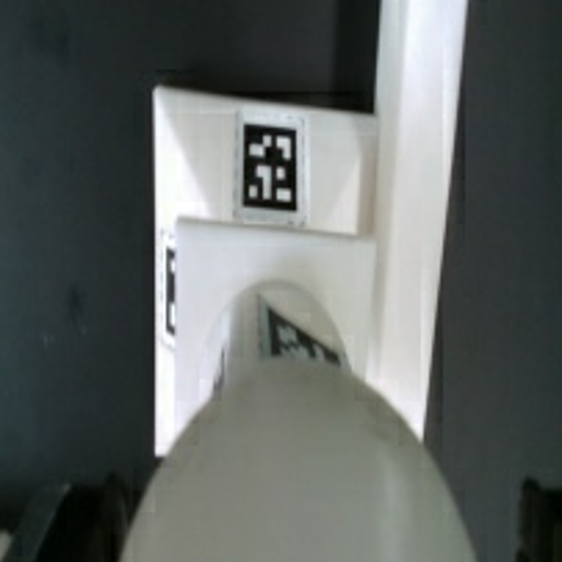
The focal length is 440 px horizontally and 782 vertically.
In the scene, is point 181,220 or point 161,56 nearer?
point 181,220

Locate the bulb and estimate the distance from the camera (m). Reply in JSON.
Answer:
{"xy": [289, 480], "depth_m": 0.058}

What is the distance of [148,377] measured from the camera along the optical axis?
190 millimetres

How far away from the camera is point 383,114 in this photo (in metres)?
0.17

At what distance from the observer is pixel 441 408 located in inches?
8.02

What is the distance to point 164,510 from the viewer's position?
2.41 inches

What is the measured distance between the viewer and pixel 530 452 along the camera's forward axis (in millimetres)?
212

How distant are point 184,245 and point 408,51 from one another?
0.08m

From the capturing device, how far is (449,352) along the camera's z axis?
0.20 metres

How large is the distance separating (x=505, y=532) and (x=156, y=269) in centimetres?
18.4

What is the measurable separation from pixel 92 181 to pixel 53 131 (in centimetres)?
1.7

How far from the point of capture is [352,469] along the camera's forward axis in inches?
2.31

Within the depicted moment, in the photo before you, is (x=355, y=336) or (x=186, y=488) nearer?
(x=186, y=488)

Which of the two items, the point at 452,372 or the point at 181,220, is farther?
the point at 452,372

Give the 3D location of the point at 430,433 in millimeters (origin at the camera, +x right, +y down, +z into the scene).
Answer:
(71, 41, 206)

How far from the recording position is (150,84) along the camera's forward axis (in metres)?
0.17

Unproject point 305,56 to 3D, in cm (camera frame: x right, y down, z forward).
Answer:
(1.0, -5.0, 17.3)

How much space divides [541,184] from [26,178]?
213 mm
